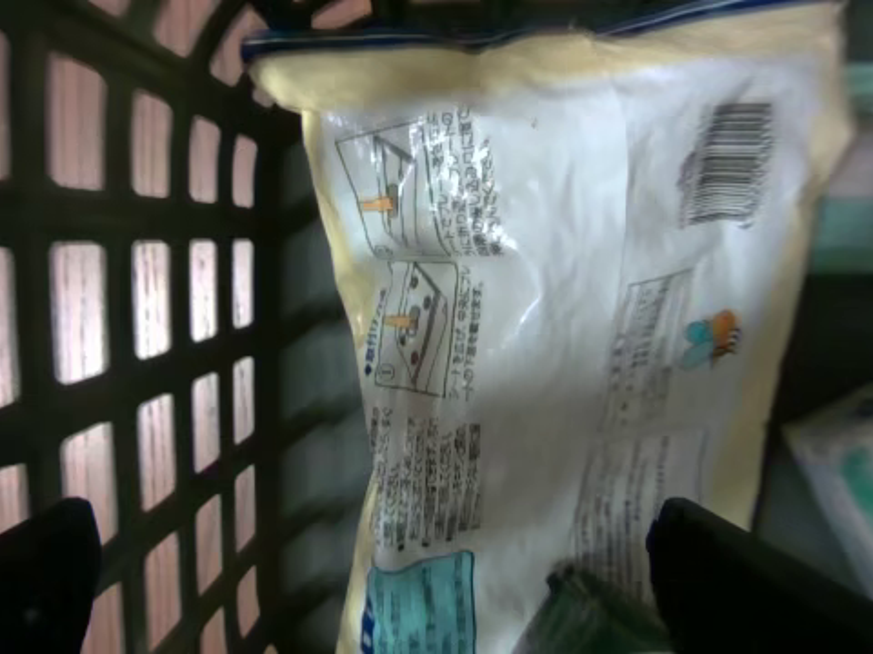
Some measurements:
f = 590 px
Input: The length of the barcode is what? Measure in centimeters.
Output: About 2.3 centimeters.
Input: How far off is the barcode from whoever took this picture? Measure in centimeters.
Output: About 12.2 centimeters.
